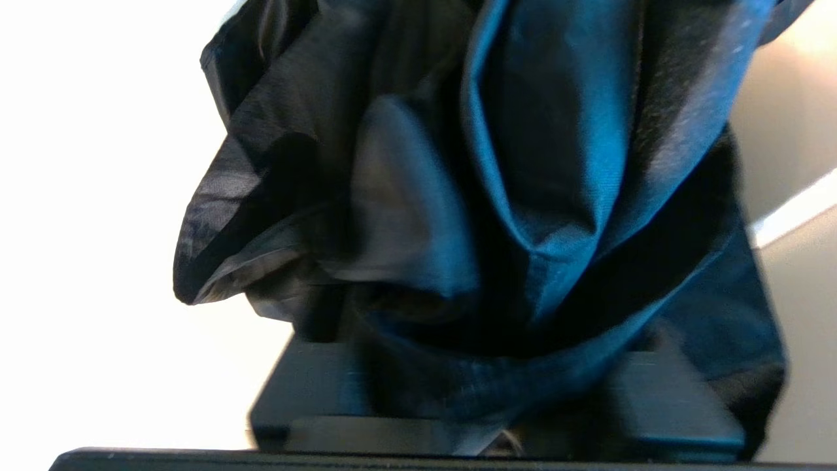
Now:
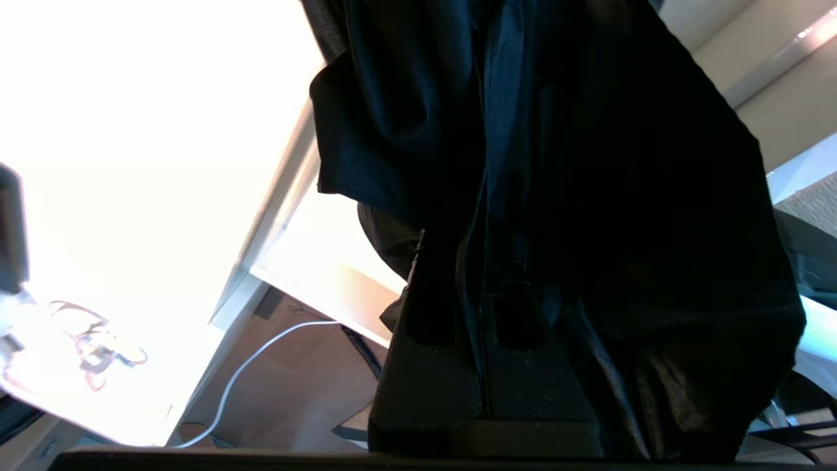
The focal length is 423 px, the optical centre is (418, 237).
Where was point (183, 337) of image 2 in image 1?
out of view
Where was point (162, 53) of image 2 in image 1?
out of view
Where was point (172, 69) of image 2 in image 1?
out of view
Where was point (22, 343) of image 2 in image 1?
out of view
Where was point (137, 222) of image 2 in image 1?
out of view
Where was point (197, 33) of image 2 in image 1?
out of view
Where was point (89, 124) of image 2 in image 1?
out of view
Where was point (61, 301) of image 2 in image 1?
out of view
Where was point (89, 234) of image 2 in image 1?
out of view
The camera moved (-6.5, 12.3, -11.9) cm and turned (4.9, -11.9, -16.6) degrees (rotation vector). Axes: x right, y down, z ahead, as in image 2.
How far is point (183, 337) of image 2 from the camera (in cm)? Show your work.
In image 1: out of view, so can't triangulate
Depth: about 44.1 cm
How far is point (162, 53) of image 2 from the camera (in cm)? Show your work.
In image 1: out of view, so can't triangulate
Depth: about 21.4 cm
